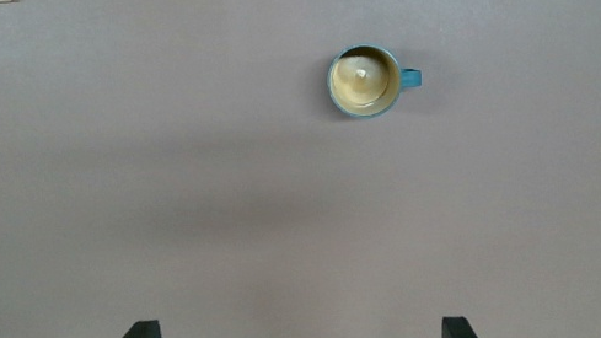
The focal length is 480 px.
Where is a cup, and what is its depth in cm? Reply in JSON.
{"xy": [368, 79], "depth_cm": 61.3}
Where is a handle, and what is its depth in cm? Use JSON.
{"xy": [411, 75], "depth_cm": 59.1}
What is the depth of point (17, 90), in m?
0.634
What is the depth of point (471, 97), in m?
0.618
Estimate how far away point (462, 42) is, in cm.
60.3
